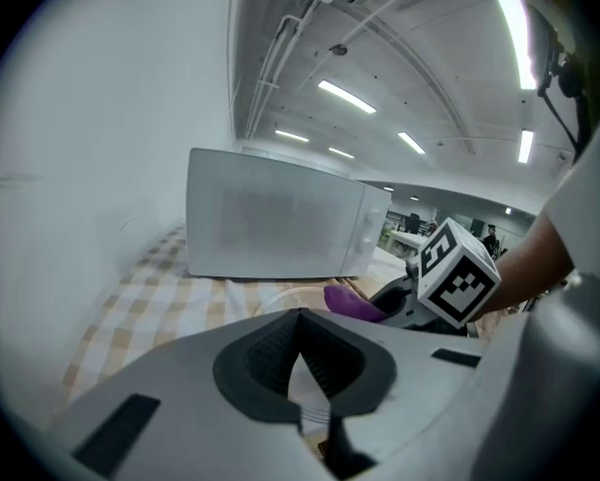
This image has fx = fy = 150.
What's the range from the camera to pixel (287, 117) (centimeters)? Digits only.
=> 401.1
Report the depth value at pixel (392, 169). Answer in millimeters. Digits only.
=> 5088
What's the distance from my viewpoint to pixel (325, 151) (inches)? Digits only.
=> 211.1
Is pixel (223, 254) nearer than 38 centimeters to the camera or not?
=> Yes
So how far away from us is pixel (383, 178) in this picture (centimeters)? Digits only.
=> 524.0
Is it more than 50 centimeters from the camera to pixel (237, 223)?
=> No
